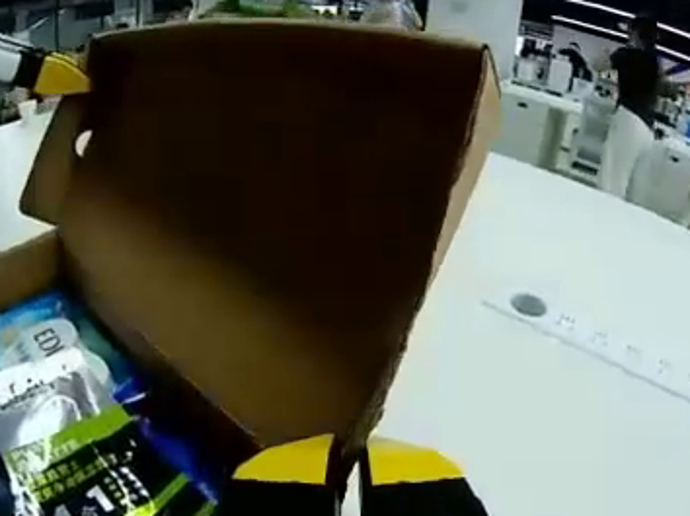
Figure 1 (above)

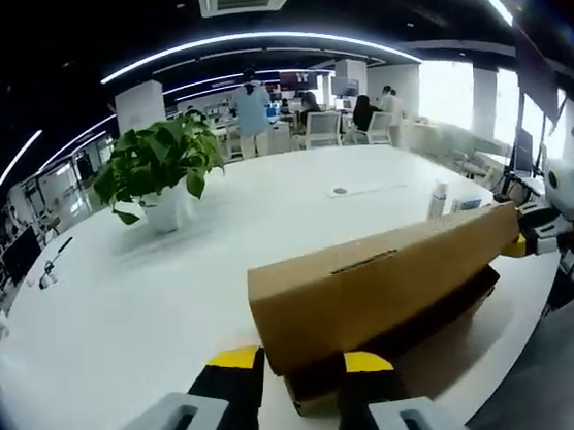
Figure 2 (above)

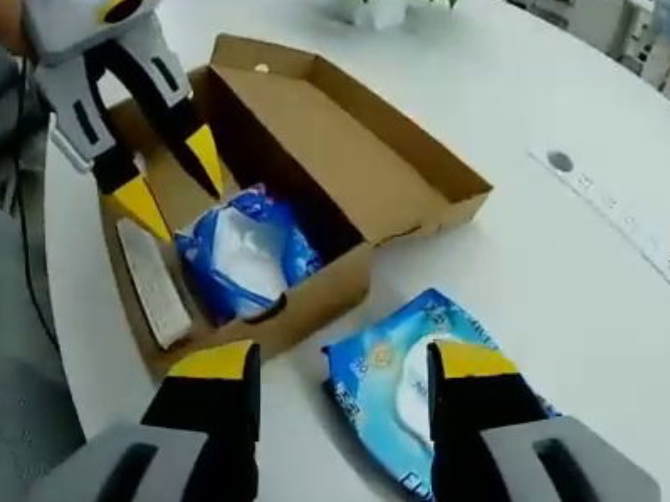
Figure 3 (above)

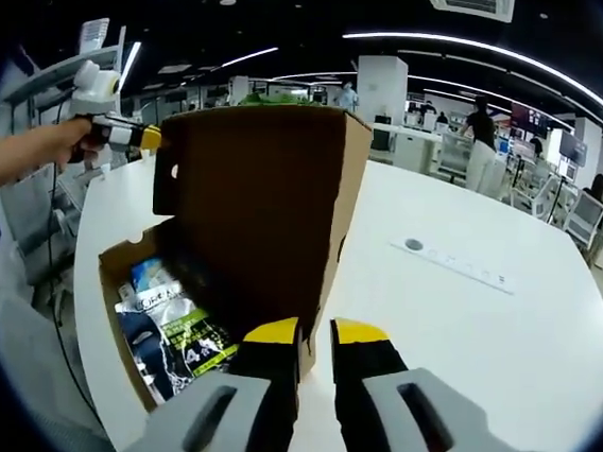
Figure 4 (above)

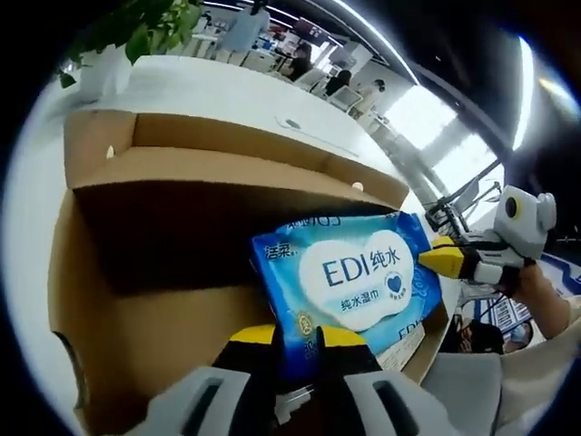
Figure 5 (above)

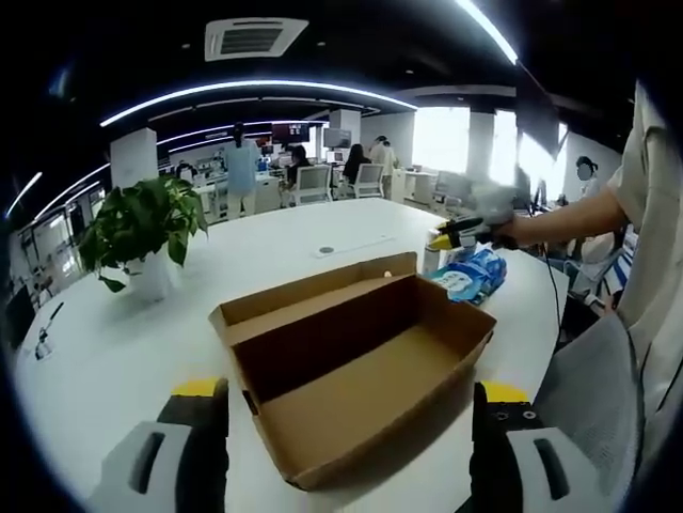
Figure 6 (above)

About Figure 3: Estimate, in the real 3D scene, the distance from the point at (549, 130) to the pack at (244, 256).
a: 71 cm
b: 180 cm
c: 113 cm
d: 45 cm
d: 45 cm
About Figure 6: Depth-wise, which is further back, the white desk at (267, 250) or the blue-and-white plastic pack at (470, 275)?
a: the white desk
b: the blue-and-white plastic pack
a: the white desk
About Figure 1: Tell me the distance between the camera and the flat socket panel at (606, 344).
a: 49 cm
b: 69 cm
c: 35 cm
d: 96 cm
c: 35 cm
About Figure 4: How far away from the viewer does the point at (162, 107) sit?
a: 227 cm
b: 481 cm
b: 481 cm
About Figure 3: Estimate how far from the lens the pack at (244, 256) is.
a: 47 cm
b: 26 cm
b: 26 cm
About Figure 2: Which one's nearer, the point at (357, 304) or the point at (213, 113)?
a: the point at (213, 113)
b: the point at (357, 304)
b: the point at (357, 304)
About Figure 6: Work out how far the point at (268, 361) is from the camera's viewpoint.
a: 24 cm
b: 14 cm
a: 24 cm
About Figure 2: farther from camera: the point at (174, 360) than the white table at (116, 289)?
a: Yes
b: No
b: No
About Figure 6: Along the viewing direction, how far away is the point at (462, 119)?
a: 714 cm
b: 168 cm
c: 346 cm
c: 346 cm
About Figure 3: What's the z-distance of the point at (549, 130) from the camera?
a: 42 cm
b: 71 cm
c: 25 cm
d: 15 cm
a: 42 cm
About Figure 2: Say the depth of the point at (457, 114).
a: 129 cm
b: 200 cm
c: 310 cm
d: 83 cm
c: 310 cm
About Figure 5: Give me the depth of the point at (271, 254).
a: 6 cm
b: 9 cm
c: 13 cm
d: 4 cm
c: 13 cm
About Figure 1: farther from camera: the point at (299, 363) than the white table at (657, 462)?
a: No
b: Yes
a: No
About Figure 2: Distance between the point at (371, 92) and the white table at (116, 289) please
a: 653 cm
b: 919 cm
a: 653 cm
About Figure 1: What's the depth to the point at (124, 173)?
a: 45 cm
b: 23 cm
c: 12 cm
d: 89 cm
b: 23 cm
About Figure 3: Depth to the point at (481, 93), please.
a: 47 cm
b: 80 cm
a: 47 cm
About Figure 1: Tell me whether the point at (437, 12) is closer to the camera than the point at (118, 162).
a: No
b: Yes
a: No
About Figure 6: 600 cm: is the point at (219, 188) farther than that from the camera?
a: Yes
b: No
b: No
